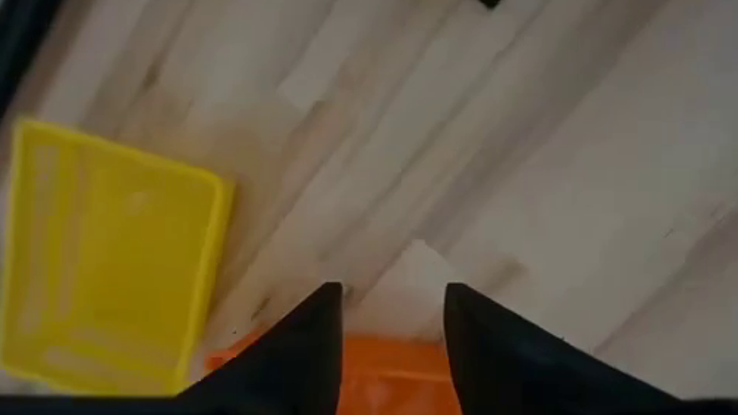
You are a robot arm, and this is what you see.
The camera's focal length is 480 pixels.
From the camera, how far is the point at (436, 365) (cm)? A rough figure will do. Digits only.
26
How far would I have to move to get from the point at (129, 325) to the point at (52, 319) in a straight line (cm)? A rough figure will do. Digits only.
5
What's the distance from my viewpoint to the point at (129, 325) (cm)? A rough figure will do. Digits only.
32
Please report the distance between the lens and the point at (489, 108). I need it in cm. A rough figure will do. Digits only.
28
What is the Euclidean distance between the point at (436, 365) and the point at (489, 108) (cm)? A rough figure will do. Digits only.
15
